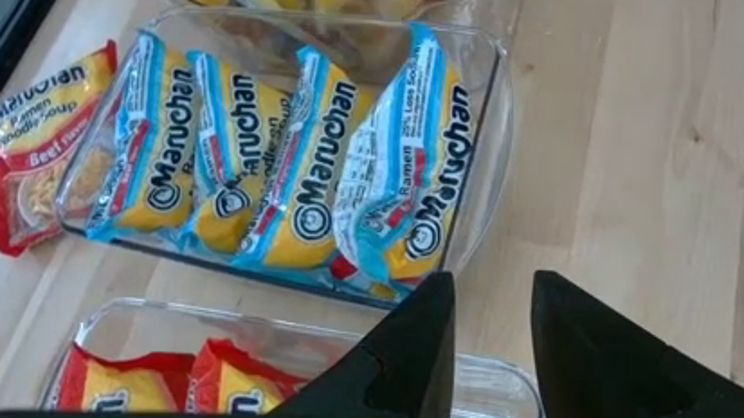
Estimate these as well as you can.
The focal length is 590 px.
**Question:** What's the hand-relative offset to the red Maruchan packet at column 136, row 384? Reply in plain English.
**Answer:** To touch the red Maruchan packet at column 136, row 384, the robot must shift its gripper 16.0 centimetres to the left, 13.3 centimetres down and 14.0 centimetres forward.

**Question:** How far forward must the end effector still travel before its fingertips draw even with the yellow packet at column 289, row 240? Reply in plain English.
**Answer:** Along where the gripper points, the separation between its tips and the yellow packet at column 289, row 240 is 17.9 centimetres.

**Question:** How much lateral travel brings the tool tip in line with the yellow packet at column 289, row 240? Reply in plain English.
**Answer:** Lining my fingers up with the yellow packet at column 289, row 240 takes a sideways move of 8.7 centimetres to the left.

